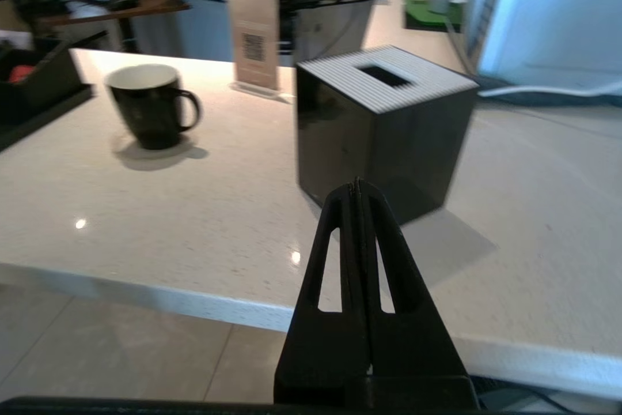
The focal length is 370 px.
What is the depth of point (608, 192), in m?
0.462
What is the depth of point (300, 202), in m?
0.432
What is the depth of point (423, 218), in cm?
41.4
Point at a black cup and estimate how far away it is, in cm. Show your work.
Location: (150, 109)
Edges: (132, 65), (181, 141)
Size in the image = √((181 − 132)² + (141 − 65)²) = 90 px
Real size ≈ 11.9 cm
Depth = focal length × real size / size in the image = 370 × 11.9 / 90 = 48.9 cm
